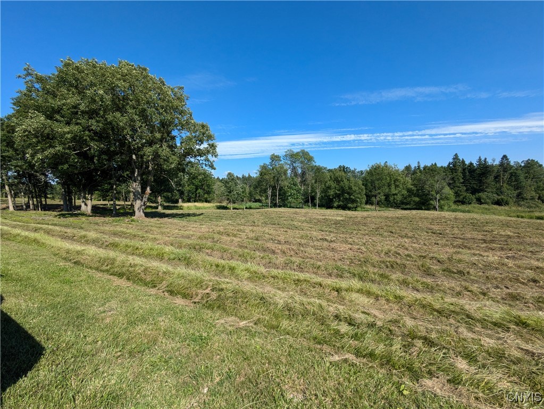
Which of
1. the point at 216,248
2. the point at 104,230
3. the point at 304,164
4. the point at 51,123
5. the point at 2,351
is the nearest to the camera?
the point at 2,351

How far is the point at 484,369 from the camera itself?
11.6ft

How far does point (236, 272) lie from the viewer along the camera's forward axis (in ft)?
26.3

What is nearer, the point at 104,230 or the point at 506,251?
the point at 506,251

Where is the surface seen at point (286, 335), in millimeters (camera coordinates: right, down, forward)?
(292, 2667, 4473)

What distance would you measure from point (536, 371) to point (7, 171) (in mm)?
49846

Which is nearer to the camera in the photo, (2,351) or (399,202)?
(2,351)

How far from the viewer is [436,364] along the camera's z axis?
3656mm

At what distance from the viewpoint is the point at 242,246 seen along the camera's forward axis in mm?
12578

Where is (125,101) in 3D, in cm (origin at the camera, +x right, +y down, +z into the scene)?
(-1542, -1081, 2309)

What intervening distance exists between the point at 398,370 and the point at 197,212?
43.6 m

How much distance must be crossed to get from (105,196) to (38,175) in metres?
24.4

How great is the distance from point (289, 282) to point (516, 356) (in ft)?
16.3

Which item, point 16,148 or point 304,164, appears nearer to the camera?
point 16,148

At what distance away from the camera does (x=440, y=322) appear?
4934 millimetres

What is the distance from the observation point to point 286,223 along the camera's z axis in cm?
2392

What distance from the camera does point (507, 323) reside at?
4785 mm

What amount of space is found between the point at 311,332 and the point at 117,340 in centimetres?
371

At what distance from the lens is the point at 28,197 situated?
3731 centimetres

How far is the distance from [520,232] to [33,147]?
4518 cm

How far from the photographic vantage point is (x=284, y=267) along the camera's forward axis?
8.99 meters

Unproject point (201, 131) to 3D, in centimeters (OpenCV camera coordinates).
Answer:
(-809, -837, 2516)

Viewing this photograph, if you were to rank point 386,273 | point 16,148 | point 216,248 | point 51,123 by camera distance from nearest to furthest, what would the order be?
1. point 386,273
2. point 216,248
3. point 51,123
4. point 16,148
